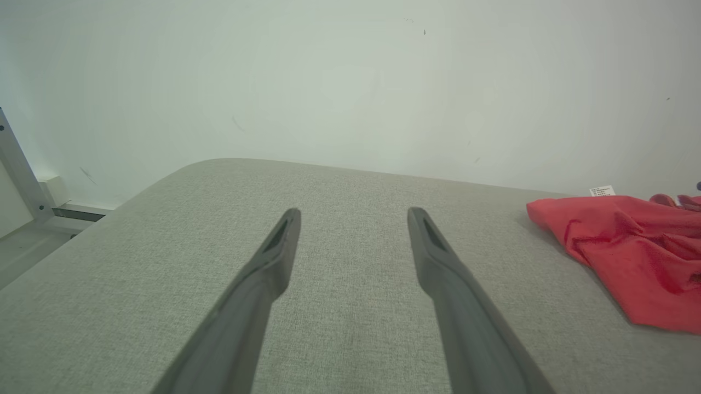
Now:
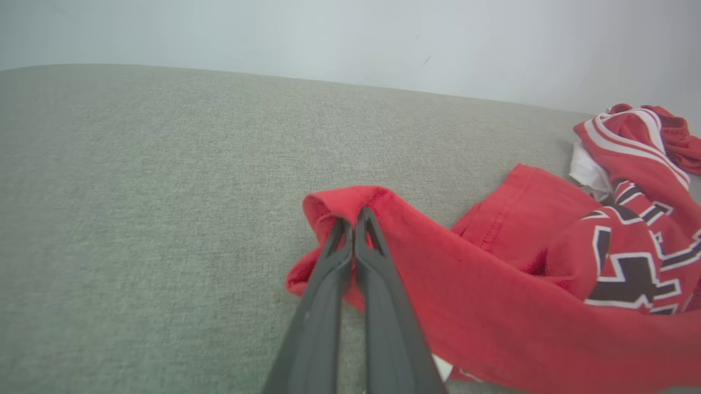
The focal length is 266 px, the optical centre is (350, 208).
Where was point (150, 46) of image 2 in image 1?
[285, 149]
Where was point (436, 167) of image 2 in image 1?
[468, 230]
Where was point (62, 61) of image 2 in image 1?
[230, 154]
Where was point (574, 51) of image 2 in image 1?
[617, 150]
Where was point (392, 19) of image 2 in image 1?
[449, 132]
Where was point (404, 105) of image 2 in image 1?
[452, 191]
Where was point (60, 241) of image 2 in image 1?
[262, 243]
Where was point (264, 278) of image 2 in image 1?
[358, 273]
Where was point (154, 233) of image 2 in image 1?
[305, 245]
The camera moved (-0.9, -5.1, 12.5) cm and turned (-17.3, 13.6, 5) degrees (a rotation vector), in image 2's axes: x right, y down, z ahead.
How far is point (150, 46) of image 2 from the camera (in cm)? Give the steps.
Match in image 1: (285, 149)
Lens distortion: too large to triangulate
Estimated depth: about 40.4 cm
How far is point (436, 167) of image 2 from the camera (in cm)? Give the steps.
Match in image 1: (468, 230)
Lens distortion: small
With the camera's turn undone = (468, 230) rotated by (17.3, -13.6, -5) degrees = (398, 142)
Shift in x = 398 - 436 = -38 px
Pixels from centre = 398 - 350 = 48 px
Depth = (focal length * move right - pixels from centre * move ahead) / shift = (266 * (-0.9) - 48 * 12.5) / (-38) = (-239.4 - 600) / (-38) = -839.4 / (-38) = 22.1 cm
